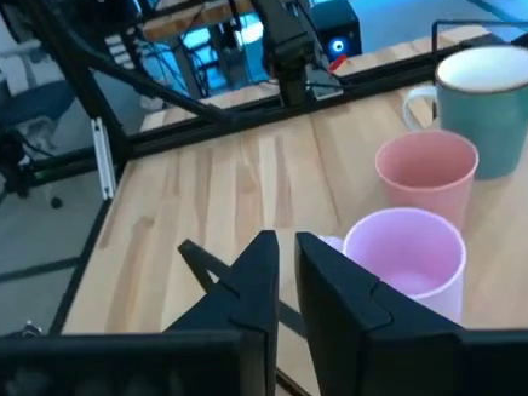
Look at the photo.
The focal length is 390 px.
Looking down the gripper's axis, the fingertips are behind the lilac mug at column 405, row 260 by 21.1 centimetres.
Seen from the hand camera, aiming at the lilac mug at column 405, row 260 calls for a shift down.
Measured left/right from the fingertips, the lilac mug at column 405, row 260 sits 12.2 centimetres right.
